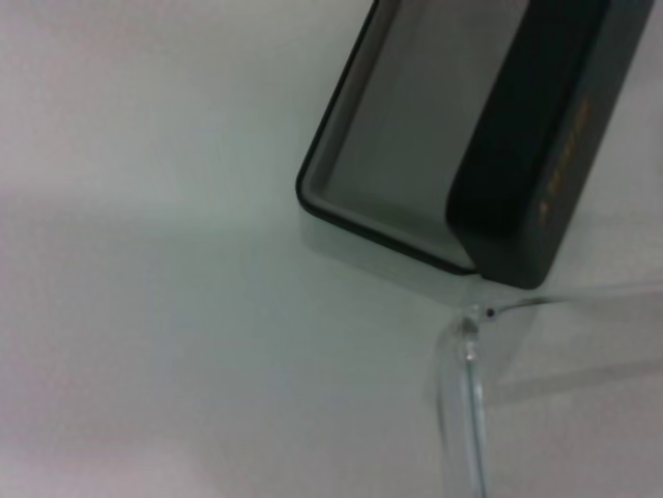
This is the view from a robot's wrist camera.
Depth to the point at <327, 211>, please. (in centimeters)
22.2 cm
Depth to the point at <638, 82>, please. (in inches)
9.1 in
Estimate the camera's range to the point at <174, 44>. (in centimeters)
22.7 cm
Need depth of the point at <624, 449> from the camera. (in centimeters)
21.4 cm
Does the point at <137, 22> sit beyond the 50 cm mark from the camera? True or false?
false
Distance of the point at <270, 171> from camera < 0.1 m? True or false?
false
